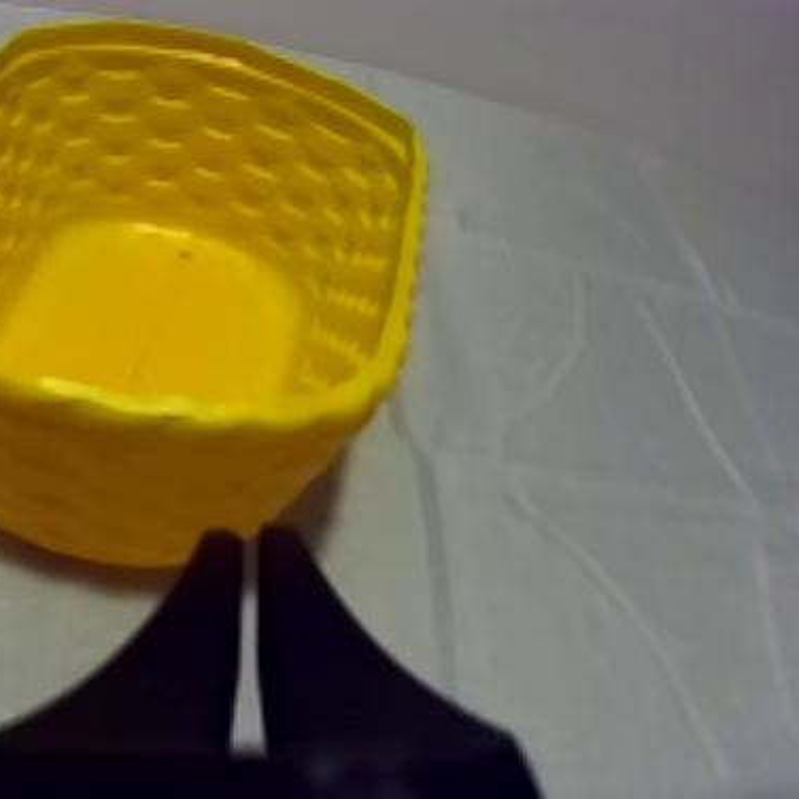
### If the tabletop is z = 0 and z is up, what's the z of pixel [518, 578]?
Approx. 0.0 centimeters

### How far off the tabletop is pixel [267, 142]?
Approx. 6.4 centimeters

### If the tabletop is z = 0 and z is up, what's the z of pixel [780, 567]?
Approx. 0.0 centimeters

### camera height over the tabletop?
Approx. 25.9 centimeters

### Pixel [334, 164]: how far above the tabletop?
Approx. 6.9 centimeters

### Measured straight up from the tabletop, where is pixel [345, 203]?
Approx. 5.6 centimeters

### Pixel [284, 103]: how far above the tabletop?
Approx. 8.6 centimeters

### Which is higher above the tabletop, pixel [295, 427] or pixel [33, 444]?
Pixel [295, 427]

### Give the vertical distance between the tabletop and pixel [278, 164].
Approx. 5.6 centimeters

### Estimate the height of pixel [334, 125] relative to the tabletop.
Approx. 8.5 centimeters

